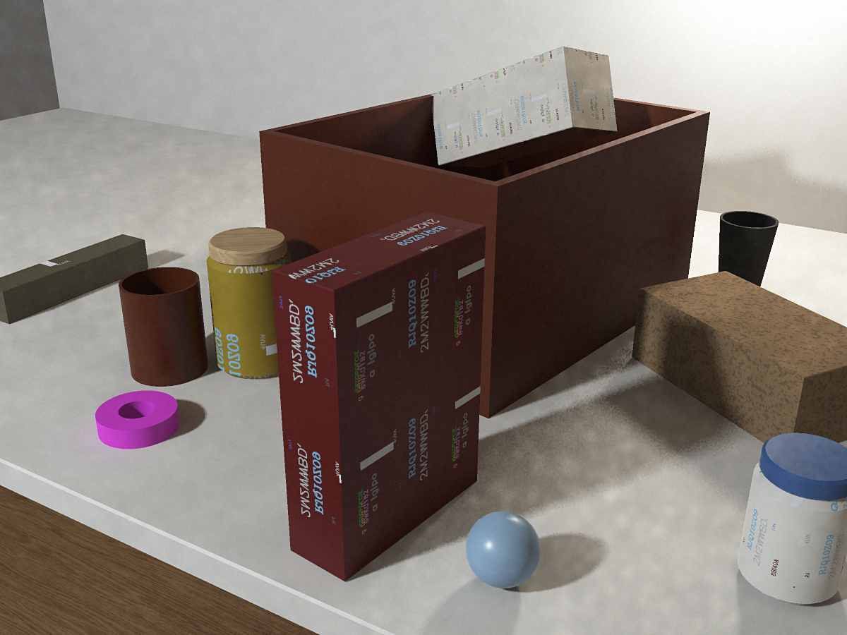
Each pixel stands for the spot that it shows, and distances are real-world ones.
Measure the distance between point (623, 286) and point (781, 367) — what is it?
0.787 ft

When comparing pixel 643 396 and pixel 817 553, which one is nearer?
pixel 817 553

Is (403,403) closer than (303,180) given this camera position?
Yes

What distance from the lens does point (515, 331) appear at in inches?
33.07

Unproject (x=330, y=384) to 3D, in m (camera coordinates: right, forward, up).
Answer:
(-0.059, 0.581, -0.043)

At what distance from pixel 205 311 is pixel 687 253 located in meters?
0.571

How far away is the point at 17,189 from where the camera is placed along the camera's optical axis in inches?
59.46

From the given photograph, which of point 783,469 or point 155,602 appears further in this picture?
point 155,602

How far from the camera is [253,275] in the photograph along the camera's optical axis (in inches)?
33.99

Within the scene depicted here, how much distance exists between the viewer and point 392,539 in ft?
2.212

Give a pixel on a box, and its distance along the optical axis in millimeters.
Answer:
(525, 109), 1009 millimeters

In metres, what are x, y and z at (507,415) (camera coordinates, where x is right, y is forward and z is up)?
(0.078, 0.850, -0.091)

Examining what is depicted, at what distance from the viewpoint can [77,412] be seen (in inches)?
33.56

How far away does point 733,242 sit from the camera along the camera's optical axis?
1.065 metres

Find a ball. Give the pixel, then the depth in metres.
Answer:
[502, 549], 0.609 metres

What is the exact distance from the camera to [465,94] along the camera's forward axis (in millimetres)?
1071

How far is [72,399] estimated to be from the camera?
87.4 cm

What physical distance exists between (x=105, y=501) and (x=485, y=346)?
0.342 metres

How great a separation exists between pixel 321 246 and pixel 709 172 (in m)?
0.731
